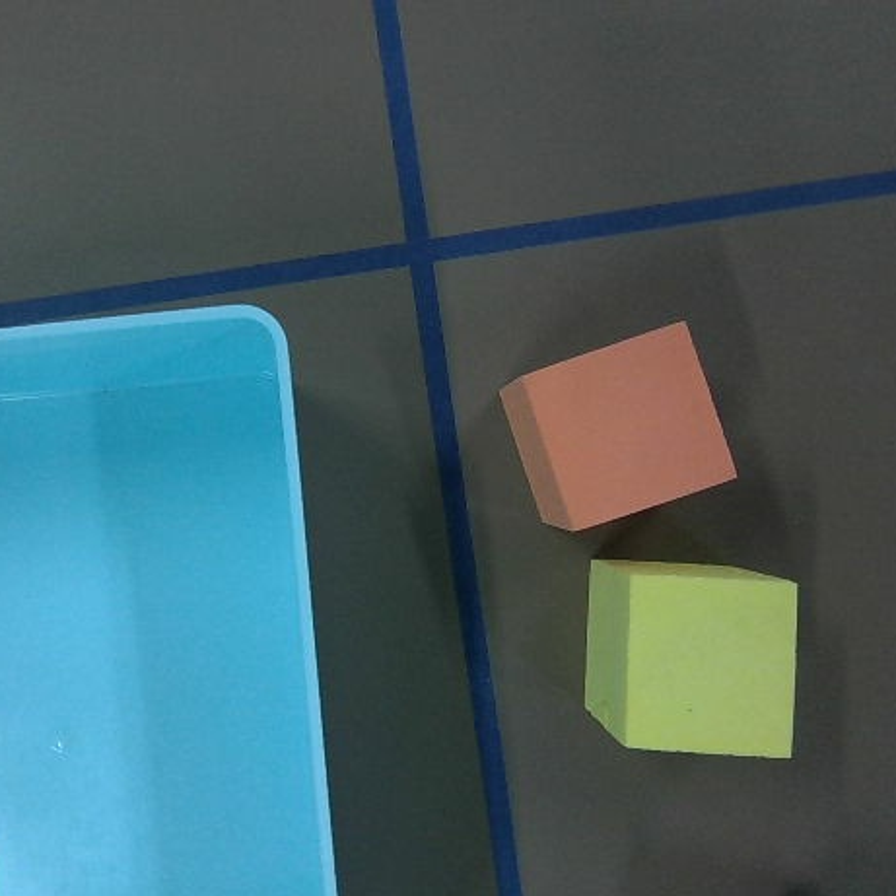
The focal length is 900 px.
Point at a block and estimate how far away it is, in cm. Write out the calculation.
Position in the image: (619, 436)
Endpoints: (523, 461), (712, 399)
Apparent span = sqrt((712 - 523)^2 + (461 - 399)^2) = 199 px
Actual span ≈ 7.5 cm
Distance = focal length * actual span / apparent span = 900 * 7.5 / 199 = 33.9 cm
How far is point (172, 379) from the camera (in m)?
0.394
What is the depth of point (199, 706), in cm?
39.8
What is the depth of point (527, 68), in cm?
39.0
